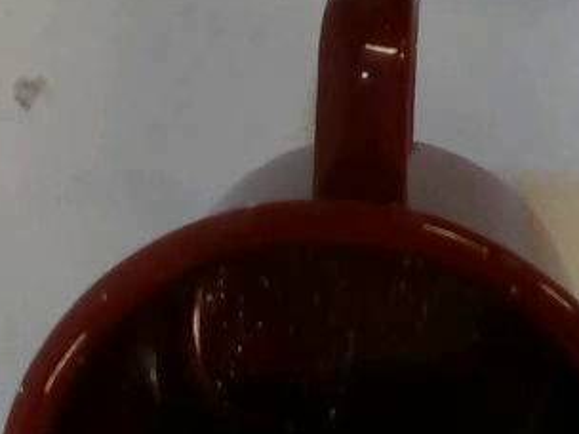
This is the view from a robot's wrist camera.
A string stretched from the spot at (x=444, y=18) to the spot at (x=216, y=46) would measure 55 millimetres.
Going straight from the spot at (x=145, y=46) to the spot at (x=126, y=2) covers 12 millimetres.
Between the spot at (x=126, y=2) and the spot at (x=566, y=320), the one more in the foreground is the spot at (x=566, y=320).
The distance from the camera to the spot at (x=444, y=18) is 263 millimetres.
